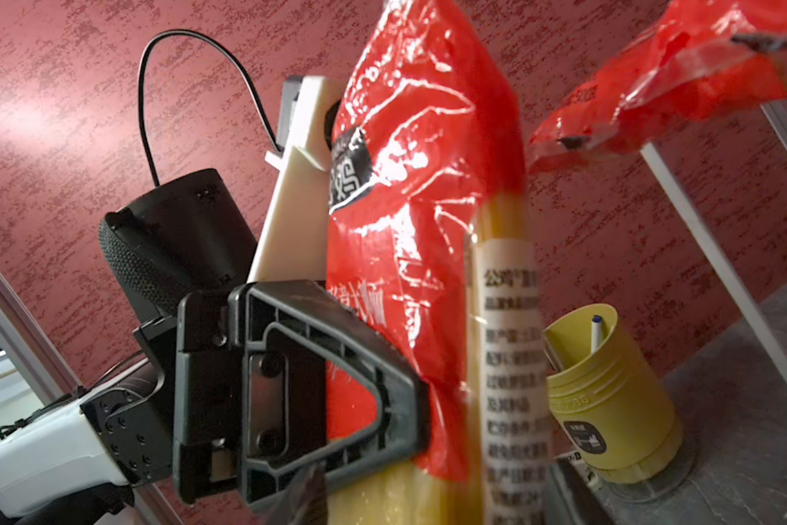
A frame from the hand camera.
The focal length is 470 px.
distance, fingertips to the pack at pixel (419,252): 48 millimeters
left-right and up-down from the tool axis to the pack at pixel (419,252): 1 millimeter to the left; 31 millimeters up
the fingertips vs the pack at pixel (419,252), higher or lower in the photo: lower
